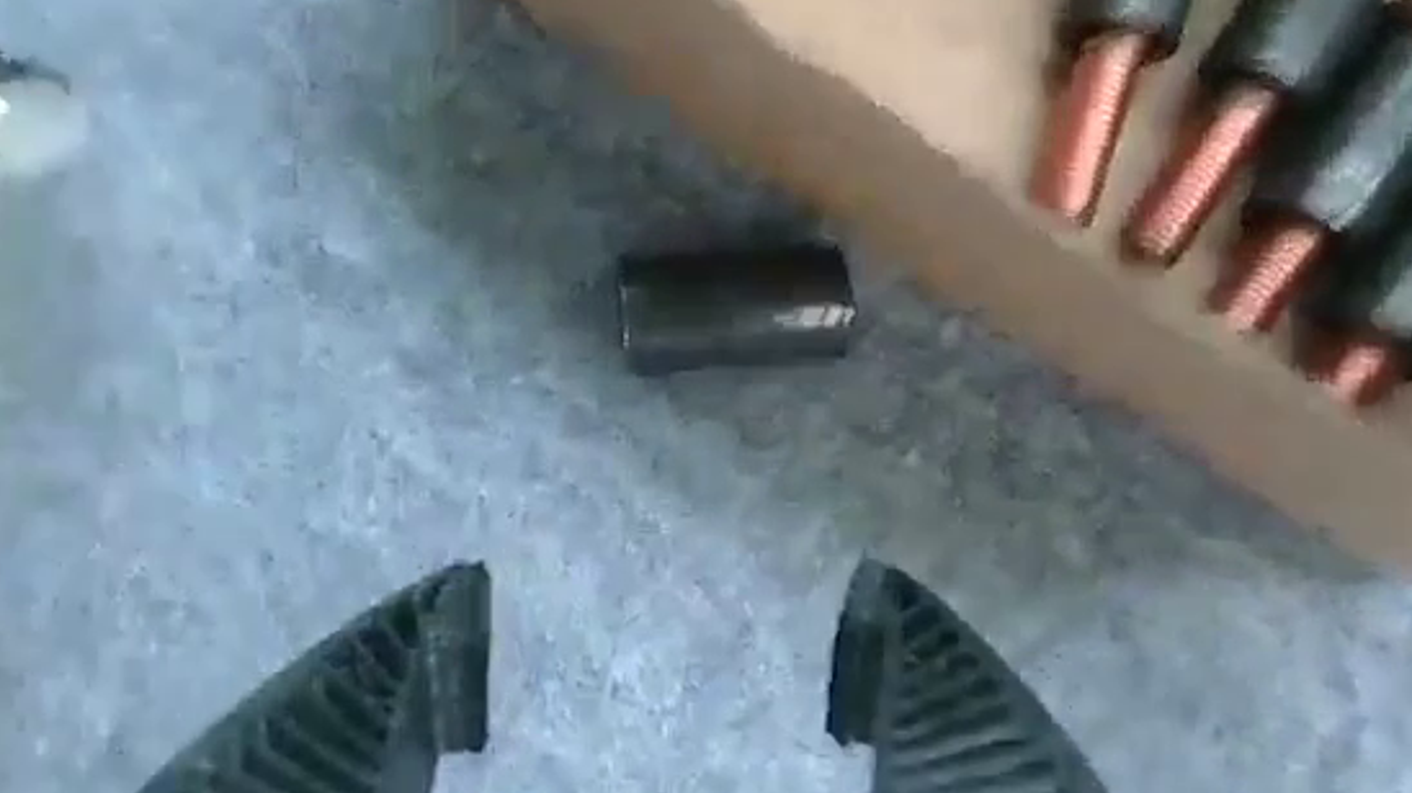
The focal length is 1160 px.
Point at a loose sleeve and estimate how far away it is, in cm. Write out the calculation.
Location: (738, 307)
Edges: (618, 315), (855, 297)
Size in pixels = √((855 − 618)² + (315 − 297)²) = 238 px
Real size ≈ 3.7 cm
Depth = focal length × real size ÷ size in pixels = 1160 × 3.7 ÷ 238 = 18.0 cm
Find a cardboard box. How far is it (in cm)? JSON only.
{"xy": [887, 194], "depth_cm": 16.5}
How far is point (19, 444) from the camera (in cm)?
19.9
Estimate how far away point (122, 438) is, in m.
0.197
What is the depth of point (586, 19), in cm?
18.1
